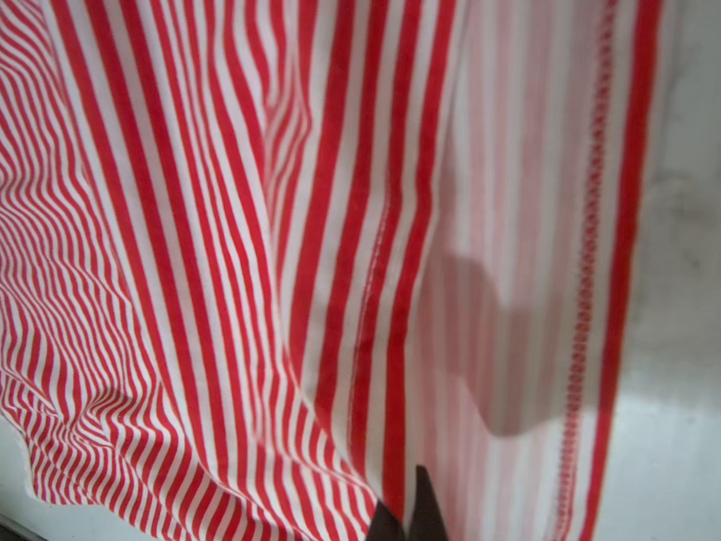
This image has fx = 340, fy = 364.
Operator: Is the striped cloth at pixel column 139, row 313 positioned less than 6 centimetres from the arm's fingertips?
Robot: no
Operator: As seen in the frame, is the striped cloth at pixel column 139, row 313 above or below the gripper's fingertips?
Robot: above
